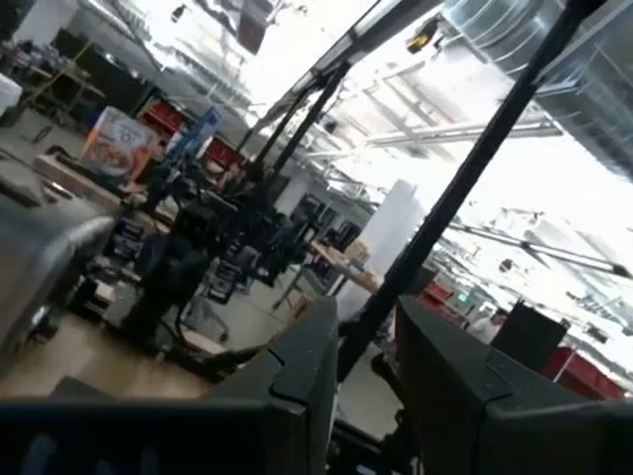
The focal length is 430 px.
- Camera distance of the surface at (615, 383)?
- Close to 4.12 m.
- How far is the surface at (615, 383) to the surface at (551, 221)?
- It comes to 1.78 m.
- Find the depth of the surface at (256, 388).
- Maybe 0.06 m.
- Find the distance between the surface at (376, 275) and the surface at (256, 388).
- Somewhere around 4.95 m.
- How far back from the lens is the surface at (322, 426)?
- Roughly 0.07 m from the viewpoint.
